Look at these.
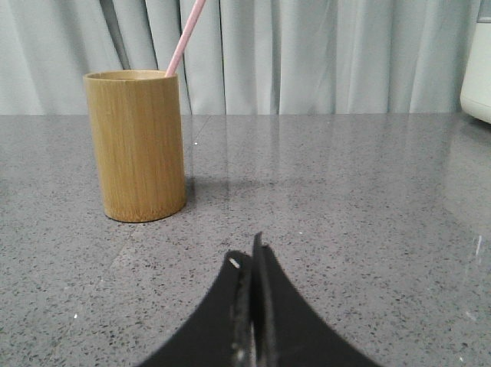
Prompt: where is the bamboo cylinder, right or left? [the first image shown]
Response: Left.

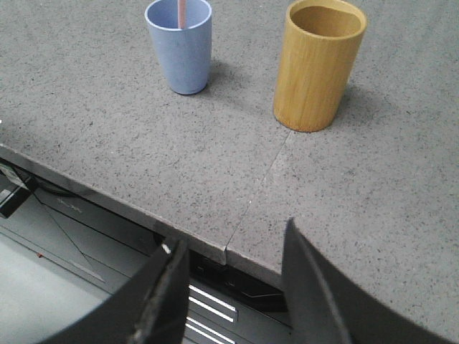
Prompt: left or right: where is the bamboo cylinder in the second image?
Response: Right.

